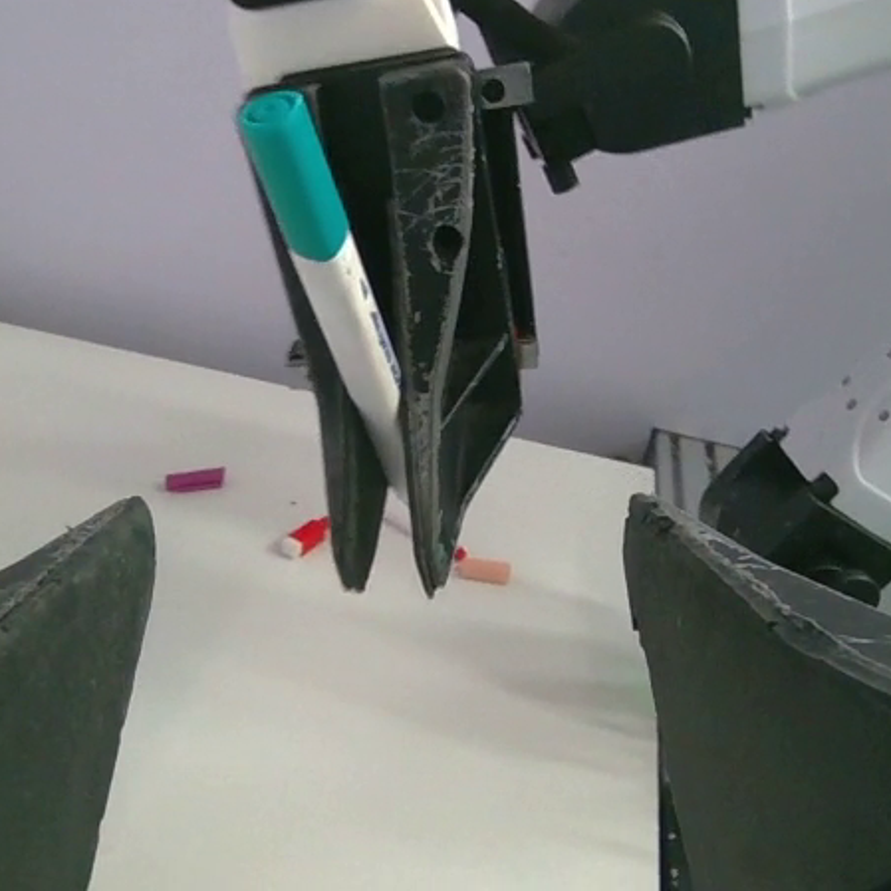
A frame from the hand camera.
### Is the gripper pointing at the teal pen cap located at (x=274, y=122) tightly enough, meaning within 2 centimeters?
no

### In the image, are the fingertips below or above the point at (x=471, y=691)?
above

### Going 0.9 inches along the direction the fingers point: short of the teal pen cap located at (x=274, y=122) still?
yes

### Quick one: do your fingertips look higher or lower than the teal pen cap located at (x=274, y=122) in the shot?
lower

